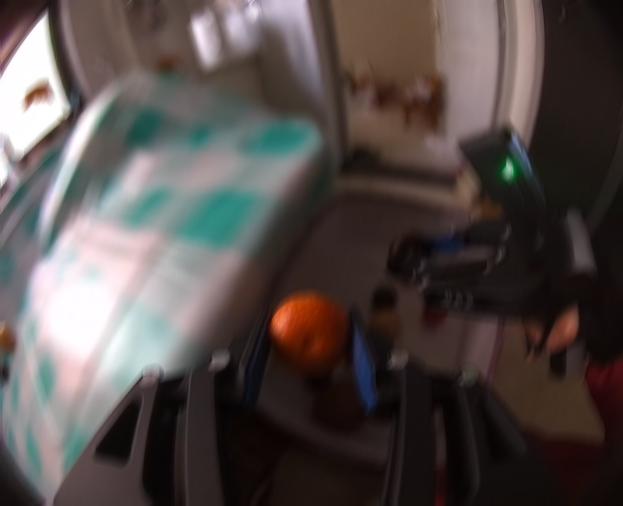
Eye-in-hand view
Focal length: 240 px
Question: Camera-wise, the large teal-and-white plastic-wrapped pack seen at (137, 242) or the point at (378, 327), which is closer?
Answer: the large teal-and-white plastic-wrapped pack seen at (137, 242)

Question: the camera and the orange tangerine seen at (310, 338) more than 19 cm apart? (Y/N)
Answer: N

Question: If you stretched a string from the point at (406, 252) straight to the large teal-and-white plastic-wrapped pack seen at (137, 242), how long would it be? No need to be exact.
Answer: 24 cm

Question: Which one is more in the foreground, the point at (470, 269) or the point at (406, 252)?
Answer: the point at (470, 269)

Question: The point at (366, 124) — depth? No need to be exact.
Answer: 184 cm

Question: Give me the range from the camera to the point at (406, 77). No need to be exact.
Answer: 192 cm

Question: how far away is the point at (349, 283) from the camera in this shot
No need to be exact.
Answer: 38 cm

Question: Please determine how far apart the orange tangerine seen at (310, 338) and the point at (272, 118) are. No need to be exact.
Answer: 28 cm

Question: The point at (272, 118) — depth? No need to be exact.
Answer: 27 cm

